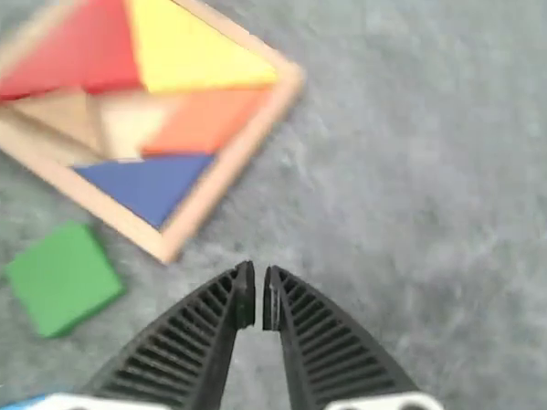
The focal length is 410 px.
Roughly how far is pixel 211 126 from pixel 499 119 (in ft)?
0.550

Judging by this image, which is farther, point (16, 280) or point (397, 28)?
point (397, 28)

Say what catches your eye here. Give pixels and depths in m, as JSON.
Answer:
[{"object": "violet-blue triangle", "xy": [152, 186], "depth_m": 0.195}]

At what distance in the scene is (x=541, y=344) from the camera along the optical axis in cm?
20.8

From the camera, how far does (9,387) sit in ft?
0.560

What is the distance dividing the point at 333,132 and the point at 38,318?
166 millimetres

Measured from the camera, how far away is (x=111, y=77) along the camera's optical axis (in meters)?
0.210

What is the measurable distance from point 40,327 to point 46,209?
0.053 m

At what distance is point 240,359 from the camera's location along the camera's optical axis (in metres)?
0.186

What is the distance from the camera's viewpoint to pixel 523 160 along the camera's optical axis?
0.238 m

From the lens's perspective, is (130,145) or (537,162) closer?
(130,145)

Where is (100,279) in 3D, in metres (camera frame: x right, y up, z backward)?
(-0.075, -0.033, -0.182)

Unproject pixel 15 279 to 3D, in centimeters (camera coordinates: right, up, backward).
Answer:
(-11.0, -3.2, -17.9)

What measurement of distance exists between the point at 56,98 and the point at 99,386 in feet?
0.554

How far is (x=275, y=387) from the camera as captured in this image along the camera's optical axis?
18.5 centimetres

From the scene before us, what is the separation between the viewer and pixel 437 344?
201 millimetres

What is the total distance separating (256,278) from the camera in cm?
19.7
